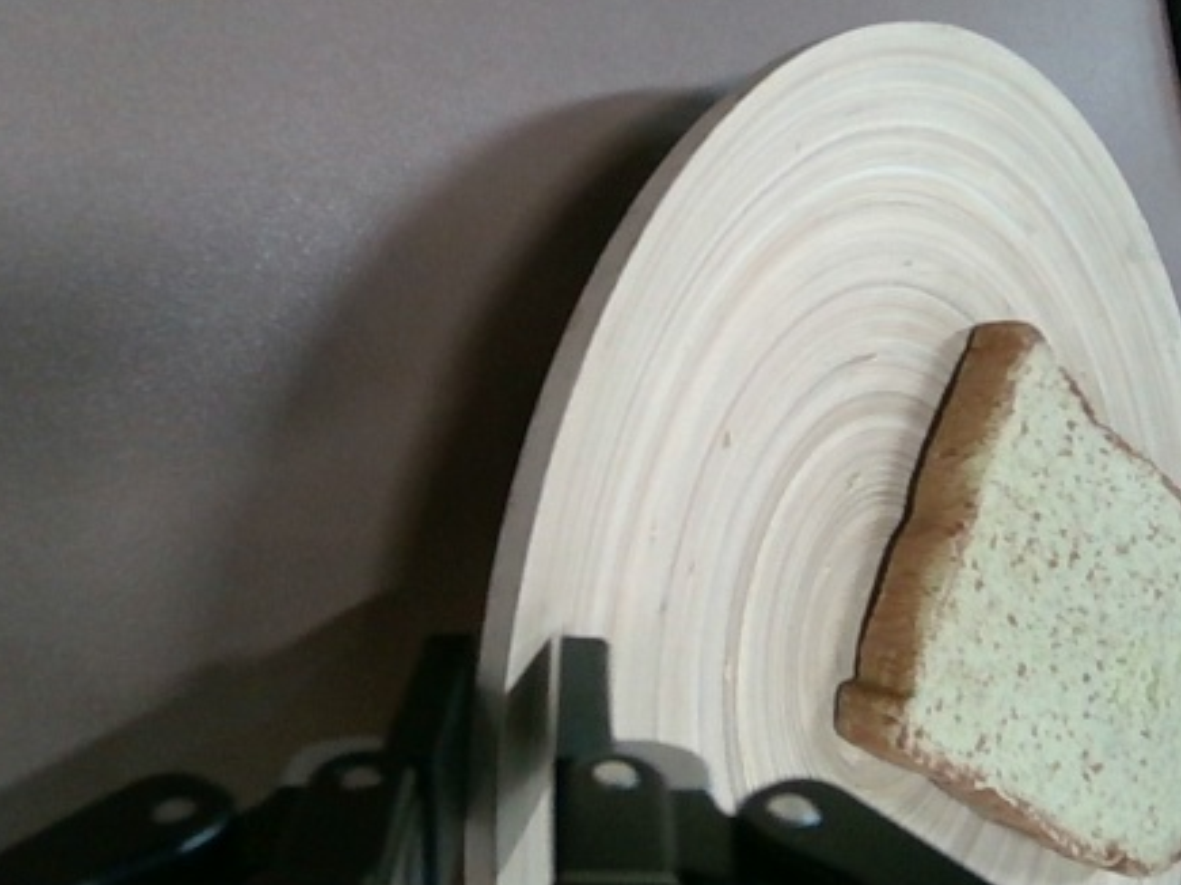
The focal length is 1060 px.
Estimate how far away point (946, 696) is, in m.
0.25
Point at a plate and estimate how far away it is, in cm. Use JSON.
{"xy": [902, 191], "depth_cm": 25.2}
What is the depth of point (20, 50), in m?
0.15
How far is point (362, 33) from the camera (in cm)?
18.7
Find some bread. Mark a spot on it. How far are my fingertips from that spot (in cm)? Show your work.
Where the fingertips would meet: pixel (515, 738), depth ≈ 16.4 cm
Bread: pixel (1052, 661), depth ≈ 27.4 cm
Ahead = object depth − fingertip depth = 27.4 − 16.4 = 11.0 cm
Right of the fingertips ≈ 13.4 cm
Down from the fingertips ≈ 2.2 cm
Straight-line distance = √(ahead² + right² + down²) = √(11.0² + 13.4² + 2.2²) = 17.5 cm
